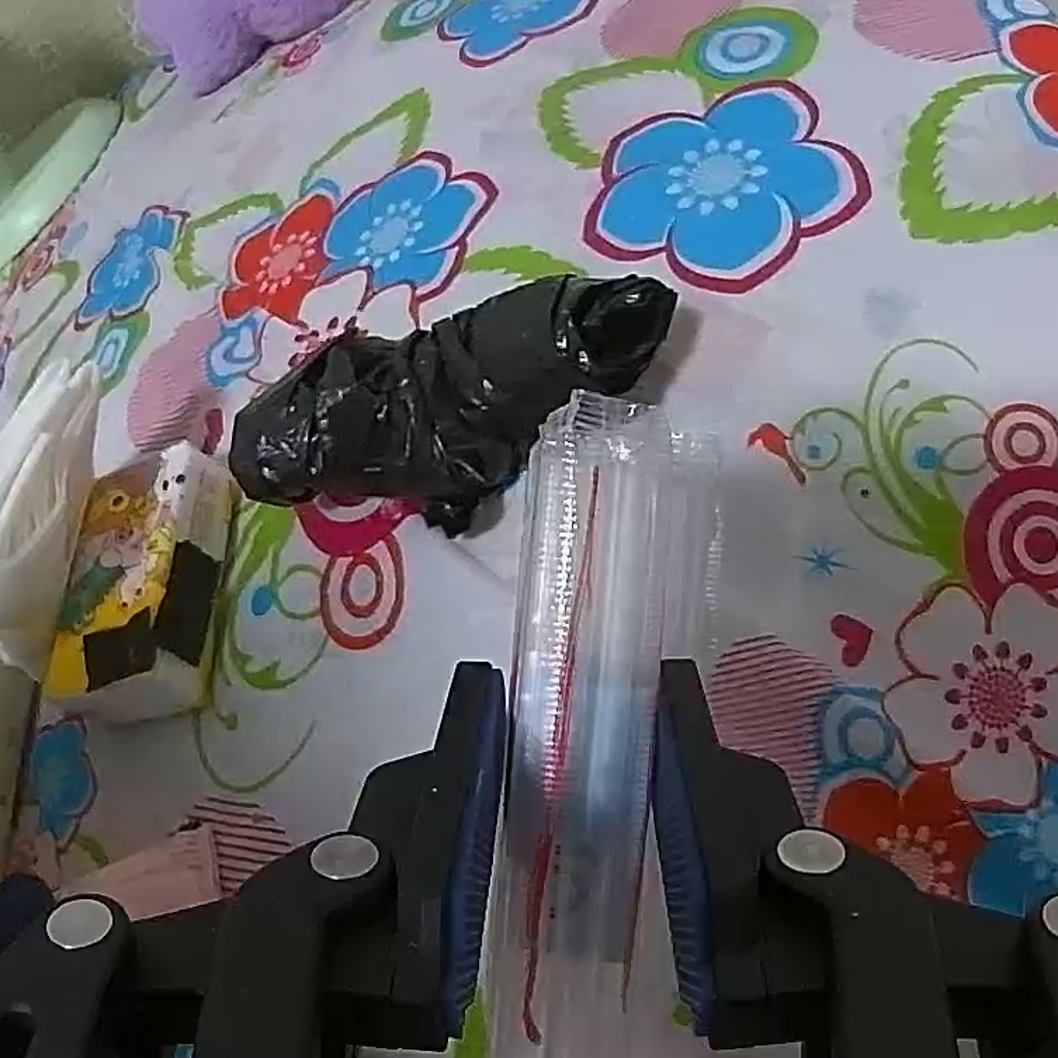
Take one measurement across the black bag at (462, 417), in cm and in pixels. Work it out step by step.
Real span: about 4.3 cm
Edges: (436, 322), (485, 498)
Span in pixels = sqrt((485 - 436)^2 + (498 - 322)^2) = 183 px
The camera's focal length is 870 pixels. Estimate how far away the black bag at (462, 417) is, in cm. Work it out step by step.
Depth = focal length * real span / span in pixels = 870 * 4.3 / 183 = 20.4 cm
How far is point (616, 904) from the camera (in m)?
0.111
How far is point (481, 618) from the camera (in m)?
0.192
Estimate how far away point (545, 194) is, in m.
0.259
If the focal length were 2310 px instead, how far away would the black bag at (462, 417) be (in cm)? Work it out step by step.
Depth = focal length * real span / span in pixels = 2310 * 4.3 / 183 = 54.3 cm
